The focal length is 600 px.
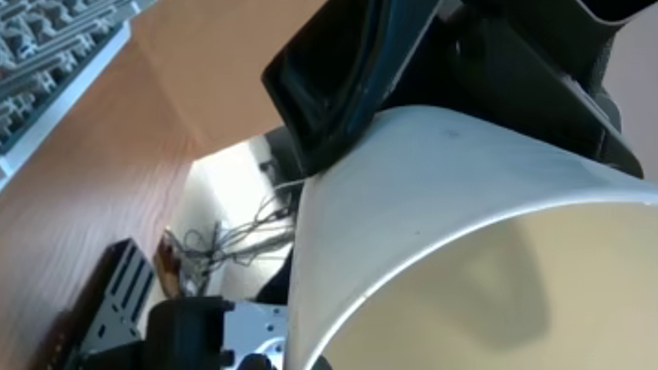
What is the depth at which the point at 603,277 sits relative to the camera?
0.119m

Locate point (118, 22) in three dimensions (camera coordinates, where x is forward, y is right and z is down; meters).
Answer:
(0.773, -0.284, -0.218)

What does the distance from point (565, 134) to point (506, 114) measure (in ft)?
0.060

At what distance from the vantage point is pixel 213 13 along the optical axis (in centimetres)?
89.5

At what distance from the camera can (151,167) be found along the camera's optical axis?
81.8 centimetres

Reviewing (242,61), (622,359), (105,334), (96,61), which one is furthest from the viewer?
(242,61)

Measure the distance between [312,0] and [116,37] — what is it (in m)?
0.298

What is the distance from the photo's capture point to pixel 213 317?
0.474 metres

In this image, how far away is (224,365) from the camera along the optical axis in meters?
0.457

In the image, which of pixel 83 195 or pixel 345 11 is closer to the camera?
pixel 345 11

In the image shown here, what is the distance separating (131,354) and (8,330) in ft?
0.349

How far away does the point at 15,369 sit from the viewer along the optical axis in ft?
1.545

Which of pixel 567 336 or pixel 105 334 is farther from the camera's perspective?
pixel 105 334

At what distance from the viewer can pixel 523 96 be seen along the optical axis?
0.606 feet

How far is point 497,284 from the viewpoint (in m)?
0.139

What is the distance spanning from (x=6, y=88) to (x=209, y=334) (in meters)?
0.313

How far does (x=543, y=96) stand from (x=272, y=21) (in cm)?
77.1

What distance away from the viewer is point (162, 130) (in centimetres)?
89.4

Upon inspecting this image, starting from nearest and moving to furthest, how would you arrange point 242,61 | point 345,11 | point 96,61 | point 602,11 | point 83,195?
point 345,11 < point 602,11 < point 83,195 < point 96,61 < point 242,61

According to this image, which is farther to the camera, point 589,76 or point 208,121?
point 208,121

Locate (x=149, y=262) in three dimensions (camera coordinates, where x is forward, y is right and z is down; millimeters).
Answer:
(697, -215, 93)

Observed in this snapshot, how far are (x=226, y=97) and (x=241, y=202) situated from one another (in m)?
2.270

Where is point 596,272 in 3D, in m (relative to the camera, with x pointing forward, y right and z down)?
(0.121, 0.052, 0.017)
